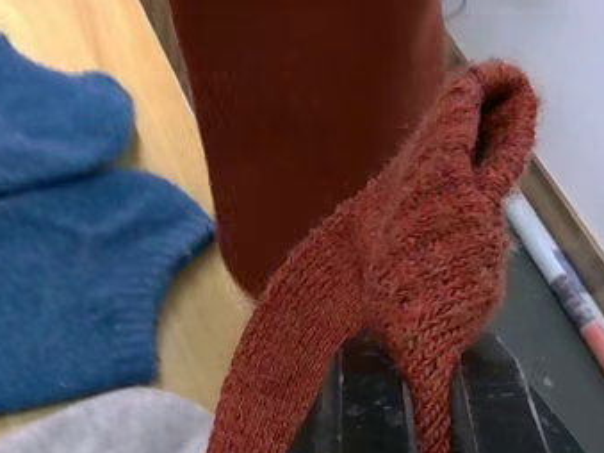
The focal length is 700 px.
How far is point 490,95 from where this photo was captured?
98mm

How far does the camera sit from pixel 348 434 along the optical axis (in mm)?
65

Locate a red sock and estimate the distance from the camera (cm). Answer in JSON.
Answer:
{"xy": [387, 273], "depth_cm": 8.2}

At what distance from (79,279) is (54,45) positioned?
15.1 centimetres

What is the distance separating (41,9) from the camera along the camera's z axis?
0.380 metres

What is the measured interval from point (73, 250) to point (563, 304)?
1002 mm

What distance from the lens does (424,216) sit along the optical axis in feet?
0.276

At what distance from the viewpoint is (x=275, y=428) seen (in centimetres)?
10.2

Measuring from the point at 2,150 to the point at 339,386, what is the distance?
0.871 ft

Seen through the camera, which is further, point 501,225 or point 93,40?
point 93,40

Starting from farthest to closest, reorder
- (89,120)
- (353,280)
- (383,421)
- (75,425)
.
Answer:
(89,120)
(75,425)
(353,280)
(383,421)

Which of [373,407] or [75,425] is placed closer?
[373,407]

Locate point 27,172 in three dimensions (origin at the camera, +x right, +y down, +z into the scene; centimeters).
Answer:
(-10.9, -2.1, 28.7)

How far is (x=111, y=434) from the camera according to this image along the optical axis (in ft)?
0.731

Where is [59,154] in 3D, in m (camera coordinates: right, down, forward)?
(-0.099, -0.029, 0.296)

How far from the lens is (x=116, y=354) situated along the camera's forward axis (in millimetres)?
242

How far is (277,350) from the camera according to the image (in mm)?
107

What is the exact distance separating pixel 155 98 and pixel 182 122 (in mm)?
19
